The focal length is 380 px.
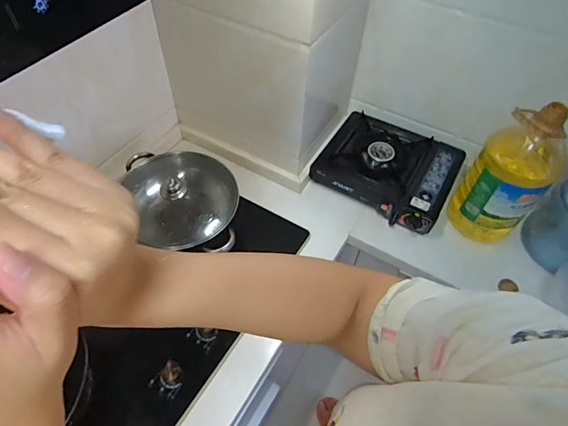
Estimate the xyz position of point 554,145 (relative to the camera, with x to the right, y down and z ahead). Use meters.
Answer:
(0.476, -0.118, 0.703)

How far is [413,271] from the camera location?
887mm

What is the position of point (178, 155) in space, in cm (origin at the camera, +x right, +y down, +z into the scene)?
(-23.2, -12.5, 83.5)

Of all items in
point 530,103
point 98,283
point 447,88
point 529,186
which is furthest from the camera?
point 447,88

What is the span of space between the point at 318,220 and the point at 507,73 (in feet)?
1.685

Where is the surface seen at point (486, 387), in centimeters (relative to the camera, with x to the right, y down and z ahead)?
(12.3, 10.7, 23.6)

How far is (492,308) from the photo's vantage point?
0.282 meters

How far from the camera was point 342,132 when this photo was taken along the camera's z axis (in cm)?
103.2

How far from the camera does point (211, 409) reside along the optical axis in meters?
1.340

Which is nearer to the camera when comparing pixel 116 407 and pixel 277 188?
pixel 116 407

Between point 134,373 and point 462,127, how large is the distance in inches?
36.32

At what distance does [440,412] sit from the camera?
0.796 ft

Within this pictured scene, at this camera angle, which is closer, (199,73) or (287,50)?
(287,50)

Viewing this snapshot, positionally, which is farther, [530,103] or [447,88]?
[447,88]

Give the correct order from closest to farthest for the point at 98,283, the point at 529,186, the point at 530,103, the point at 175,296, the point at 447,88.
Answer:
the point at 98,283 < the point at 175,296 < the point at 529,186 < the point at 530,103 < the point at 447,88

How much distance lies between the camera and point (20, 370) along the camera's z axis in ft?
0.508

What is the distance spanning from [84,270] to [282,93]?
2.490 feet

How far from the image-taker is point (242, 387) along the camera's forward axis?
4.501ft

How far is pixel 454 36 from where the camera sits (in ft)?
2.766

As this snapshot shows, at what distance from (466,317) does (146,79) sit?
92.5 centimetres

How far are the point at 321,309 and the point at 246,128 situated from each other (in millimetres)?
731

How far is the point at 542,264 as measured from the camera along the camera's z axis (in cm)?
85.2

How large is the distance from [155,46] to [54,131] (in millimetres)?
834
